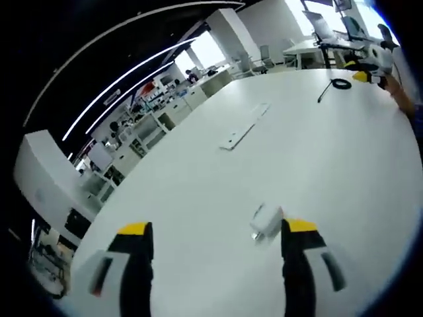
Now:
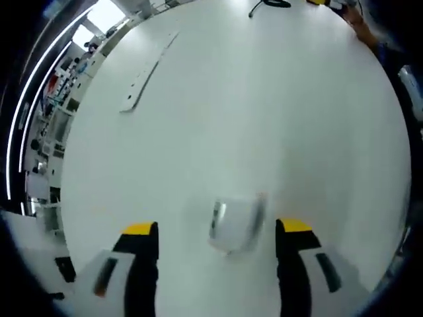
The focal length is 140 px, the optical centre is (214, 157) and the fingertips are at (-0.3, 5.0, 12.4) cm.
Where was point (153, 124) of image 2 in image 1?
[243, 163]
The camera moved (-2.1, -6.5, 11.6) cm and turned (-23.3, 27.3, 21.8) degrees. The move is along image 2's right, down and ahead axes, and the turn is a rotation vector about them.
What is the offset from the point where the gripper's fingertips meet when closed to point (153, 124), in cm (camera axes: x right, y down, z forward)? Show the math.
Same point in image 1: (243, 163)
Lens distortion: too large to triangulate
Depth ≈ 19.2 cm
Right of the camera ≈ -9.1 cm
Down from the camera ≈ -5.0 cm
From the fingertips = (right, down, depth) - fingertips = (-9.1, -5.0, 19.2) - (-0.3, 5.0, 12.4) = (-8.8, -10.0, 6.8) cm
Would closing now pinch that exact spot? no
